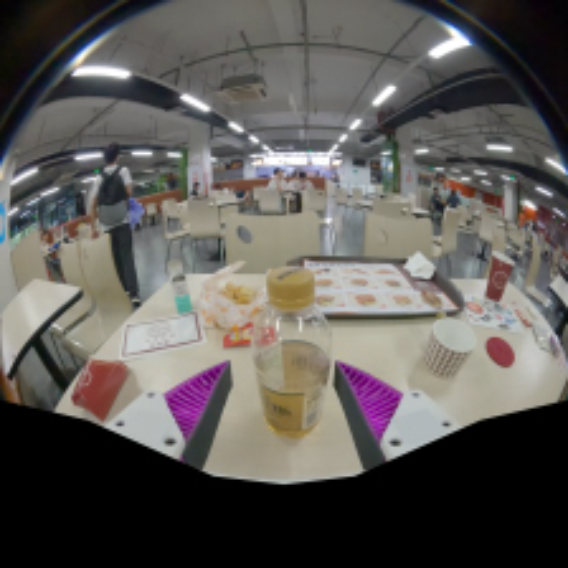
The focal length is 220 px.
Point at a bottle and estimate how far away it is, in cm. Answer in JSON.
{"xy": [295, 363], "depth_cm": 13.8}
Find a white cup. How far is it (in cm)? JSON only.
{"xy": [447, 353], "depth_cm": 22.3}
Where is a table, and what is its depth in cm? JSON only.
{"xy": [356, 348], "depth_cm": 31.9}
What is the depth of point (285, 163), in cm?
640.8
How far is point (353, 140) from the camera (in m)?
5.912
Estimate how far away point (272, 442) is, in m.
0.188
